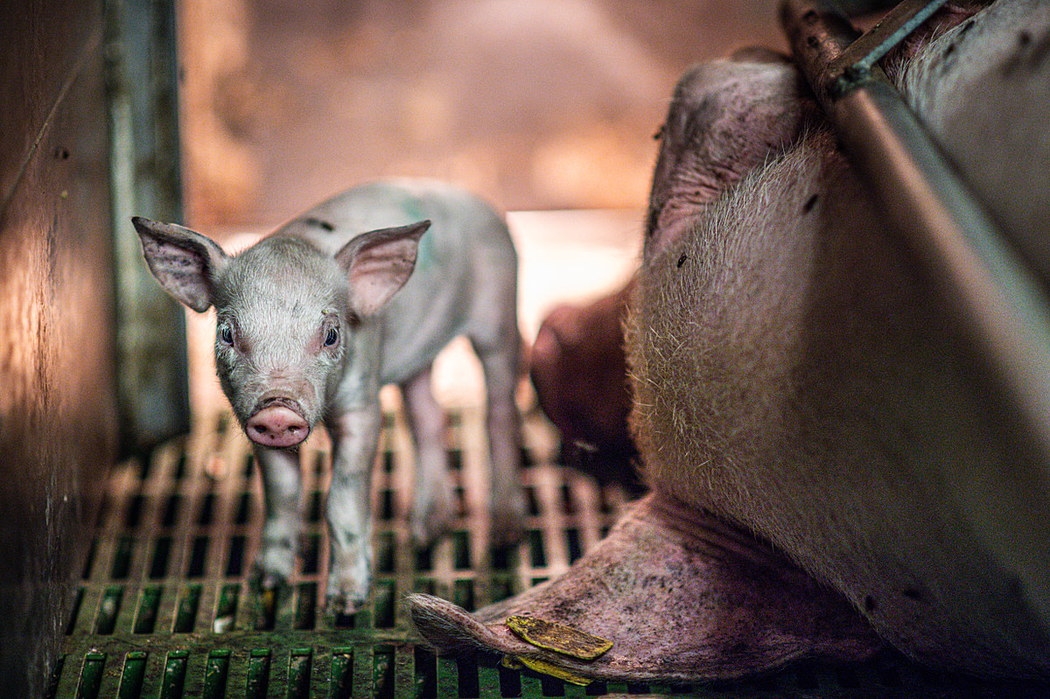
- the piglet depth (from camera) (cm): 81.1
